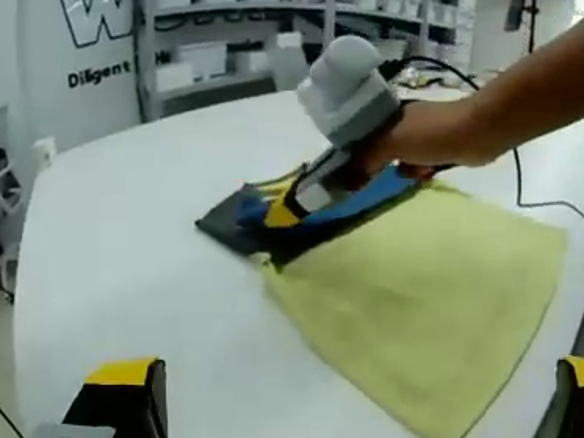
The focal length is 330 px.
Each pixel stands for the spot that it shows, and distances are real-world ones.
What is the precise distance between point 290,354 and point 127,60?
2.676 m

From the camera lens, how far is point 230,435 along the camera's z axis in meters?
0.201

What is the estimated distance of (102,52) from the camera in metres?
2.010

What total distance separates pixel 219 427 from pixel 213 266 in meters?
0.191

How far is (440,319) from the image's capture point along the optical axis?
0.893 ft

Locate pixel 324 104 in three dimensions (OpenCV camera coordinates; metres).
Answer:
(0.023, -0.089, 0.248)

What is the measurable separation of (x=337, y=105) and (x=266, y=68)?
241.3 cm

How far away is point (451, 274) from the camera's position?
12.64 inches

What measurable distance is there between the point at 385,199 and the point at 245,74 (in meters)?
2.170

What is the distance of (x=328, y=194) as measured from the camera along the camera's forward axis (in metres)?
0.277

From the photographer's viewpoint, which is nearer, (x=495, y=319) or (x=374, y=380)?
(x=374, y=380)

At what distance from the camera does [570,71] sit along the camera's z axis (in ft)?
0.486

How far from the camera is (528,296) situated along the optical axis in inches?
10.83

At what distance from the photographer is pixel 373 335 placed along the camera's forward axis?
26.9 cm

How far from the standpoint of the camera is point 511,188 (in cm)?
48.4

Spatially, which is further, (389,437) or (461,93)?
(461,93)

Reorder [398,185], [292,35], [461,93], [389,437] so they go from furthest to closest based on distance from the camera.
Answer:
1. [292,35]
2. [461,93]
3. [398,185]
4. [389,437]

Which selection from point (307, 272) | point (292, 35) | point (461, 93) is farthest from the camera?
point (292, 35)

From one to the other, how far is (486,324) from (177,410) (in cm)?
27.7

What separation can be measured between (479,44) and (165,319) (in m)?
6.174

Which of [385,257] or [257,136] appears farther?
[257,136]

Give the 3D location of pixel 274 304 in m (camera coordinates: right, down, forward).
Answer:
(-0.018, 0.081, 0.312)

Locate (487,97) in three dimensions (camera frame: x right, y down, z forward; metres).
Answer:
(0.141, -0.092, 0.204)
